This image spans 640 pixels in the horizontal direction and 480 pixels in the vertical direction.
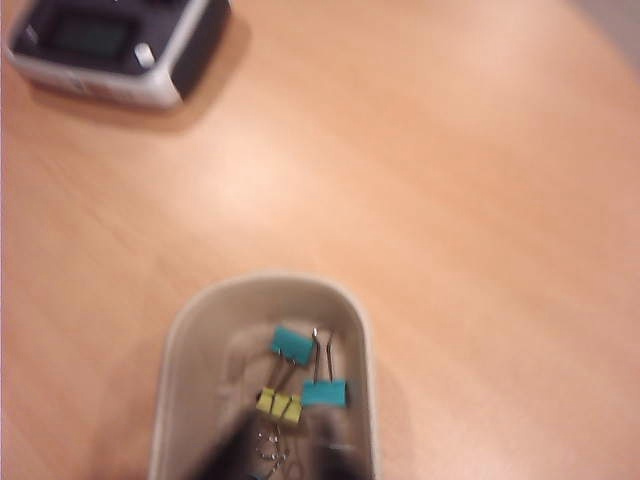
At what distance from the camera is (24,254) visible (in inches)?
13.64

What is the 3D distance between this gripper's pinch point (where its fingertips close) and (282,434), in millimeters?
195

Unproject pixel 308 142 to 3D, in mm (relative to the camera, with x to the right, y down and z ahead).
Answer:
(-14, -77, 365)

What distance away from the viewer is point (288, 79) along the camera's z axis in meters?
0.40

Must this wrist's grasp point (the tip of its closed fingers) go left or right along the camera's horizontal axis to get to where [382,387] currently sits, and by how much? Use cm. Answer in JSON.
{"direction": "right", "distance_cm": 4.4}

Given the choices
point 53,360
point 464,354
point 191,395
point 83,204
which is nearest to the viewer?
point 191,395

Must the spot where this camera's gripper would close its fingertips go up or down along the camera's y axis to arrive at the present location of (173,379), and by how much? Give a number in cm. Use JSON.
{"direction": "down", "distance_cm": 3.9}

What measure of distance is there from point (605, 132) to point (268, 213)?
25.8 centimetres

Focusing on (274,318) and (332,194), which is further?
(332,194)

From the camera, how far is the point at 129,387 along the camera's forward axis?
0.969 ft

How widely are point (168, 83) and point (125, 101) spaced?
47 mm

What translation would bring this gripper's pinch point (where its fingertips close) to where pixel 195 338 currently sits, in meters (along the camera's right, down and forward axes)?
(-0.067, 0.021, 0.171)

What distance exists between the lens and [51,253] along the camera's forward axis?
345 millimetres

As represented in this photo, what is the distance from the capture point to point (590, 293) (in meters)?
0.29

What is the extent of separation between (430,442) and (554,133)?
0.24 m

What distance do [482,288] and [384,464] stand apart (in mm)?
125

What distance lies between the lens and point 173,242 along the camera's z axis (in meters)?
0.34

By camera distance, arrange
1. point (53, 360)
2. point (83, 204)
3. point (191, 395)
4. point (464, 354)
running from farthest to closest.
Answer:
point (83, 204), point (53, 360), point (464, 354), point (191, 395)

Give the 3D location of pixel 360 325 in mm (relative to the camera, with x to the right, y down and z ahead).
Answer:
(19, 47, 245)

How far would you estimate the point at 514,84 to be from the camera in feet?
1.21

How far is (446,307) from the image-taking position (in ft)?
0.97

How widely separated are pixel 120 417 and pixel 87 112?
0.26m

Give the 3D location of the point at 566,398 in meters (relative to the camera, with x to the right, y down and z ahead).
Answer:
(0.140, 0.093, 0.267)

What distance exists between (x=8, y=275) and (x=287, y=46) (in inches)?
11.58

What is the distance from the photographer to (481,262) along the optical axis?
30.7cm

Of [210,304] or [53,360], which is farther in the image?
[53,360]

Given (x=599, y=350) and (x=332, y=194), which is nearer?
(x=599, y=350)
